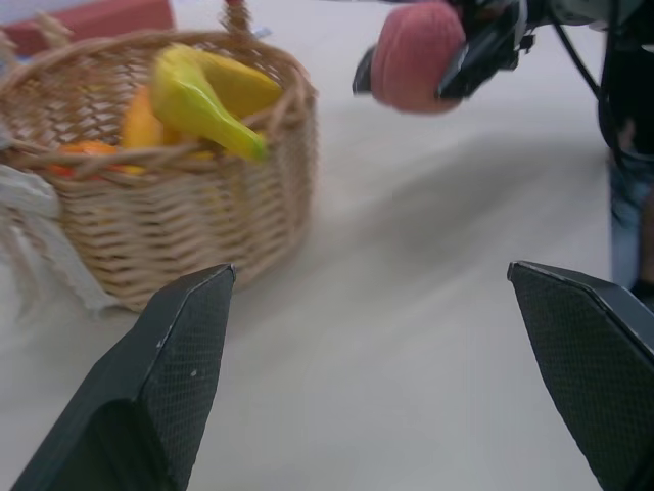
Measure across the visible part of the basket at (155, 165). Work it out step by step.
Real size ≈ 13.3 cm
Edges: (55, 193), (315, 122)
Size in pixels = sqrt((315 - 55)^2 + (193 - 122)^2) = 270 px
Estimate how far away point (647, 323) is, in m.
0.064
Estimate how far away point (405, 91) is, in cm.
21.7
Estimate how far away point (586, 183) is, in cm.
33.7
